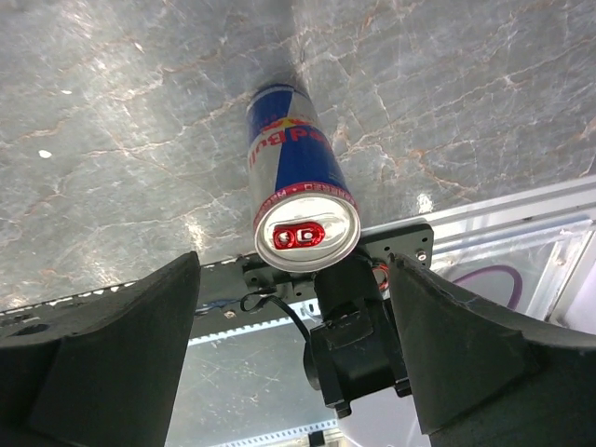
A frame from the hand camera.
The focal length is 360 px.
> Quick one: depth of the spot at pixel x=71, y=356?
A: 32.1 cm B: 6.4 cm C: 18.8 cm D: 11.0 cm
B
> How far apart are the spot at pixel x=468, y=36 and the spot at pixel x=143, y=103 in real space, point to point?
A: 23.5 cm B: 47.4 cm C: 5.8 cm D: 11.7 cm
A
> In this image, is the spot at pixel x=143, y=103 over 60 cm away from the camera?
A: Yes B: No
B
